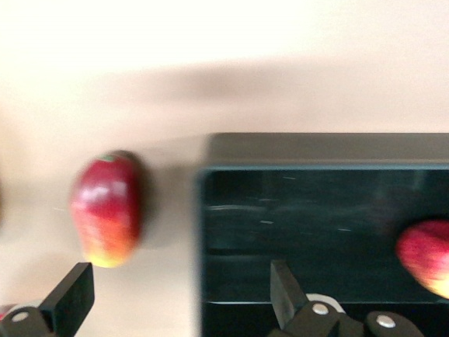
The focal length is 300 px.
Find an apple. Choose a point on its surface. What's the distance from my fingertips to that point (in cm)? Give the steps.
Where the fingertips would meet: at (183, 267), depth ~ 16.4 cm
Apple: at (422, 247), depth ~ 29.9 cm
Forward = object depth - fingertip depth = 29.9 - 16.4 = 13.5 cm
Right of the fingertips ~ 23.0 cm
Down from the fingertips ~ 3.1 cm
Distance = sqrt(forward**2 + right**2 + down**2) = sqrt(13.5**2 + 23.0**2 + 3.1**2) = 26.8 cm
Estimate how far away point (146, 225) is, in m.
0.338
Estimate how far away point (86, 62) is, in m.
0.274
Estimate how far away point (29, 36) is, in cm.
26.6
